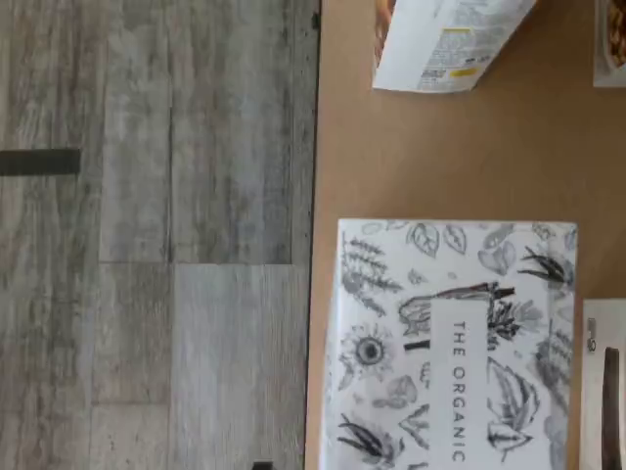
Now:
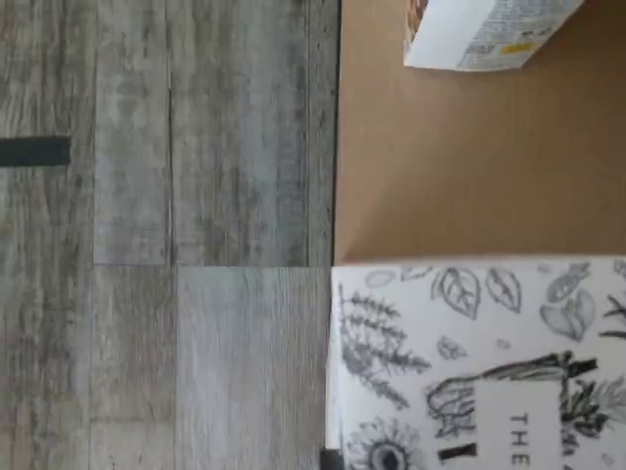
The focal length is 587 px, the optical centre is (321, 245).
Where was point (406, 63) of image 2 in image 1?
[374, 85]
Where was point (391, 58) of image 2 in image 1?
[362, 82]
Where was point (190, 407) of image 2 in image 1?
[183, 391]
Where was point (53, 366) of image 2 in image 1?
[59, 354]
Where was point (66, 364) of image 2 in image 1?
[71, 352]
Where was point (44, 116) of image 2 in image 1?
[58, 130]
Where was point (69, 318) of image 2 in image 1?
[75, 310]
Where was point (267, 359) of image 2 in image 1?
[254, 347]
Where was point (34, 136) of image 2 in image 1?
[48, 148]
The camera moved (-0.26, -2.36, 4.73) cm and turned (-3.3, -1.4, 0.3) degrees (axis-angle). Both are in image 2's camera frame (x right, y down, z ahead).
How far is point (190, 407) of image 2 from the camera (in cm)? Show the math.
In image 1: (183, 391)
Lens distortion: small
Corrected for the turn = (183, 391) rotated by (3.3, 1.4, -0.3) degrees = (200, 356)
Shift in y = 356 − 407 = -51 px
Pixels from centre = 356 − 245 = 111 px
Depth = (focal length × move down − pixels from centre × move ahead) / shift = (587 × (-2.36) − 111 × 4.73) / (-51) = (-1385.32 − 525.03) / (-51) = -1910.35 / (-51) = 37.5 cm
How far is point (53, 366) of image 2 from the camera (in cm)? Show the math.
In image 1: (59, 354)
Lens distortion: small
Corrected for the turn = (59, 354) rotated by (3.3, 1.4, -0.3) degrees = (79, 320)
Shift in y = 320 − 366 = -46 px
Pixels from centre = 320 − 245 = 75 px
Depth = (focal length × move down − pixels from centre × move ahead) / shift = (587 × (-2.36) − 75 × 4.73) / (-46) = (-1385.32 − 354.75) / (-46) = -1740.07 / (-46) = 37.8 cm
